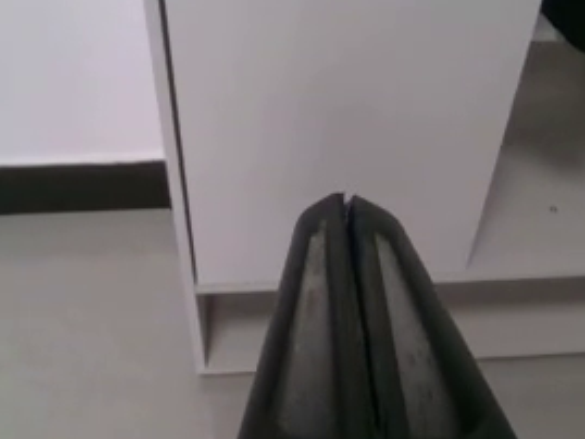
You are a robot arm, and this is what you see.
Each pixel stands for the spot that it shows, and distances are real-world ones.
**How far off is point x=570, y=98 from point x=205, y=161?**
Looks like 399 mm.

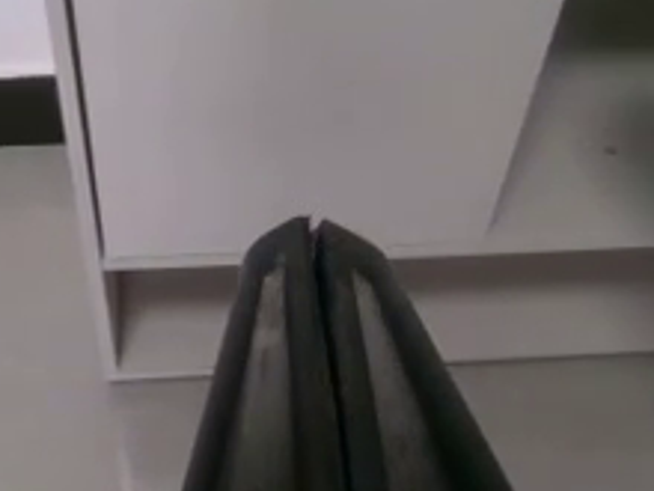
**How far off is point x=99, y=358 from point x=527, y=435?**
Looks like 274 mm.

